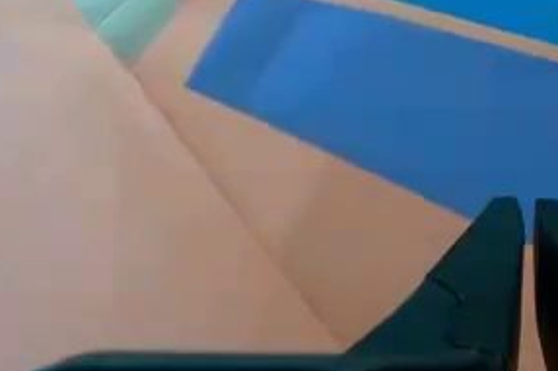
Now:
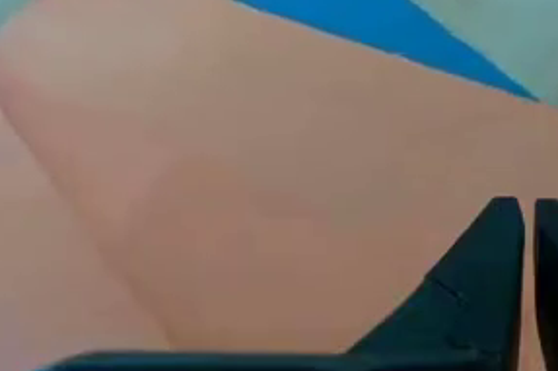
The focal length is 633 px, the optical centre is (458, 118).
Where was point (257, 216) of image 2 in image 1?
[413, 215]
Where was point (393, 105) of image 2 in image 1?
[540, 93]
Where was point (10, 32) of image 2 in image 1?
[162, 38]
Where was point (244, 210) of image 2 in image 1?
[399, 210]
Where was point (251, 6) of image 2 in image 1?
out of view
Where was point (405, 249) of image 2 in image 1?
out of view
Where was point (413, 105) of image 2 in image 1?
out of view
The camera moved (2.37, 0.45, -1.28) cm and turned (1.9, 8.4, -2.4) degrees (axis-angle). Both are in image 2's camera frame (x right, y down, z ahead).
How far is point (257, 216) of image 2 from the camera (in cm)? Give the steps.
Match in image 1: (413, 215)
Lens distortion: small
With the camera's turn undone = (413, 215) rotated by (-1.9, -8.4, 2.4) degrees = (313, 235)
Disparity in x = 313 - 257 = 56 px
Pixels from centre = 313 - 458 = -145 px
Depth = (focal length · move right - pixels from centre · move ahead) / disparity = (633 · 2.37 - (-145) · (-1.28)) / 56 = (1500.21 - 185.6) / 56 = 1314.61 / 56 = 23.5 cm
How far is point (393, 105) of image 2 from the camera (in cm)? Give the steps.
Match in image 1: (540, 93)
Lens distortion: small
With the camera's turn undone = (540, 93) rotated by (-1.9, -8.4, 2.4) degrees = (447, 116)
Disparity in x = 447 - 393 = 54 px
Pixels from centre = 447 - 458 = -11 px
Depth = (focal length · move right - pixels from centre · move ahead) / disparity = (633 · 2.37 - (-11) · (-1.28)) / 54 = (1500.21 - 14.08) / 54 = 1486.13 / 54 = 27.5 cm
